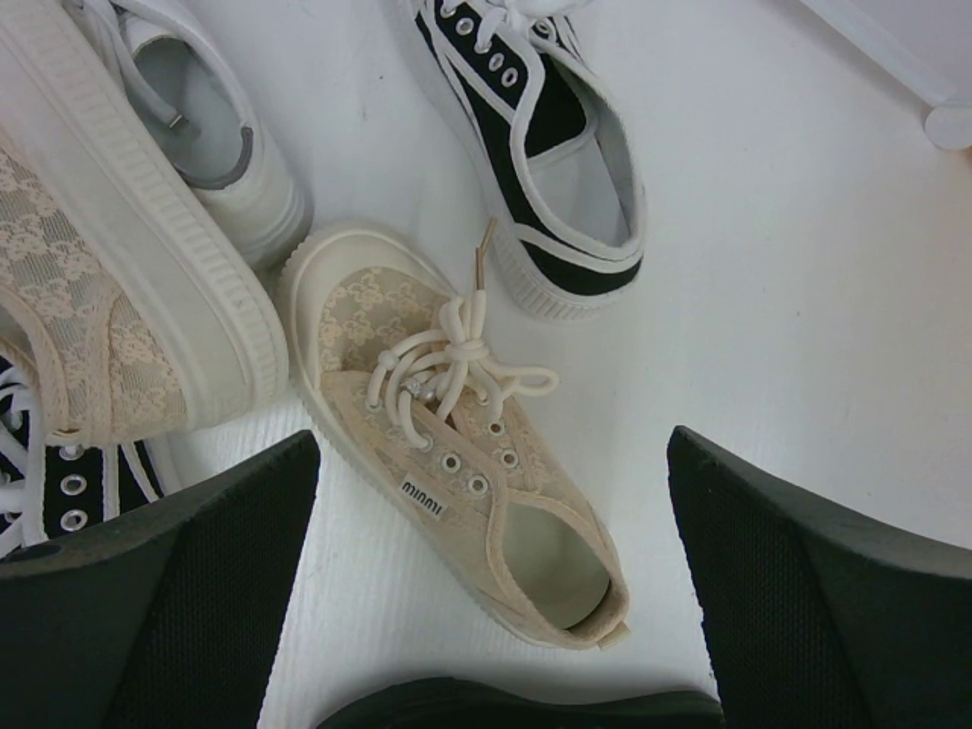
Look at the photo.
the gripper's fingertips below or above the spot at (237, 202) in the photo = below
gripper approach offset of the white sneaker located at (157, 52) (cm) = 20.2
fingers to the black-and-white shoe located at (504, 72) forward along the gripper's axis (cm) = 19.9
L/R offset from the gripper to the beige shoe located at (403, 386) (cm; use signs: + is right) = -4.0
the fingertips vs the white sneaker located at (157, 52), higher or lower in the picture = lower
